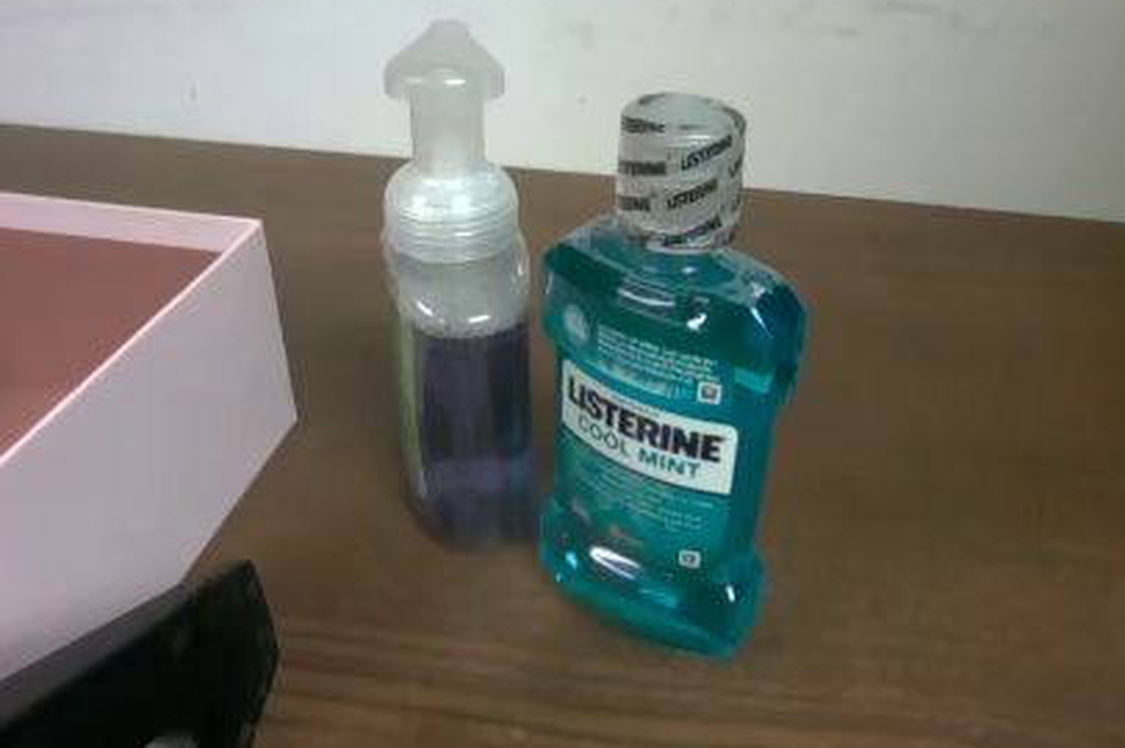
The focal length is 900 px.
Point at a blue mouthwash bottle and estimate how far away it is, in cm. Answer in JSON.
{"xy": [674, 322], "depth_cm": 22.9}
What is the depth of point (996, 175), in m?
0.610
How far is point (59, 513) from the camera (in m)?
0.240
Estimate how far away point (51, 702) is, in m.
0.066
